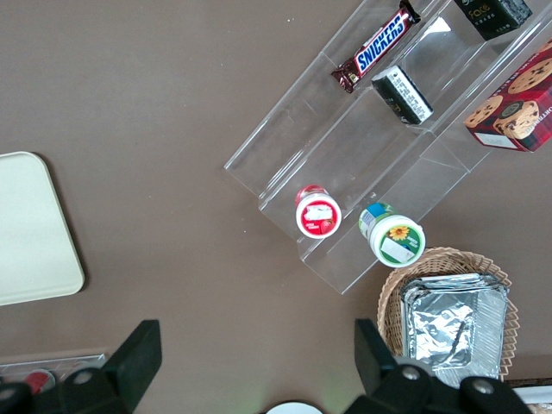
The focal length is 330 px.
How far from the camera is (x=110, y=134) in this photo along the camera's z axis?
54.9 centimetres

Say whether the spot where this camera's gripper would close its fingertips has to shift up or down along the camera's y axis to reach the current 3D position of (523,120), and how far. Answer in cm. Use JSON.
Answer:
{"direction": "up", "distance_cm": 13.8}

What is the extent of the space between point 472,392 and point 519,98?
1.161 feet

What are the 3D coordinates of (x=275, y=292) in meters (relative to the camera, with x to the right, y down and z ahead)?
(-0.008, 0.159, 0.621)

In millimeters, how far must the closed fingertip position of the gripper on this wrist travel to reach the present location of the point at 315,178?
348

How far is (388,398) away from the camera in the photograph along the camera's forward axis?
84 millimetres

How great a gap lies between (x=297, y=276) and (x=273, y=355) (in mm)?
177

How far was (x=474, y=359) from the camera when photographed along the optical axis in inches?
23.36

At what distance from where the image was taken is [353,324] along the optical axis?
0.64 m

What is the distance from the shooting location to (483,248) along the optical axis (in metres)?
0.60

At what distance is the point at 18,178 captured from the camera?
56.4 centimetres

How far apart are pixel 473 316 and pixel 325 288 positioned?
0.26 metres

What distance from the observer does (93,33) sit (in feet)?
1.68

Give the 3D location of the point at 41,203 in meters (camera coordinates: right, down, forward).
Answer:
(-0.416, -0.006, 0.575)

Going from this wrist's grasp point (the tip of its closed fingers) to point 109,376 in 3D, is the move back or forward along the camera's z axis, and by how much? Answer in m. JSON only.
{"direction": "back", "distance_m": 0.052}

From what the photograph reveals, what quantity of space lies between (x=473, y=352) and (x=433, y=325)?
100mm

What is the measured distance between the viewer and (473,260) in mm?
560

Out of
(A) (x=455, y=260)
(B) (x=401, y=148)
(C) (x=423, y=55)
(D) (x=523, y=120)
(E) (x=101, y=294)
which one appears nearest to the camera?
(D) (x=523, y=120)

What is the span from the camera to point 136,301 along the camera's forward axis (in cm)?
62.5

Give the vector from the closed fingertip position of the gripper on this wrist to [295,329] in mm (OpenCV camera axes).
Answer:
(39, 183, 485)

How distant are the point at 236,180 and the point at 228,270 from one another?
168mm

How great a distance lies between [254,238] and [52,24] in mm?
465

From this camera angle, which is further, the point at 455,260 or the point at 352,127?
the point at 455,260

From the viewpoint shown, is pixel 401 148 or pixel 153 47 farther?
pixel 153 47

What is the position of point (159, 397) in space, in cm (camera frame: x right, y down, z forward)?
(-24.9, 39.1, 67.8)

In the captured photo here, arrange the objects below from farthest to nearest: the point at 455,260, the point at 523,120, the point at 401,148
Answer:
the point at 455,260 → the point at 401,148 → the point at 523,120

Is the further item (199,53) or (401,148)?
(199,53)
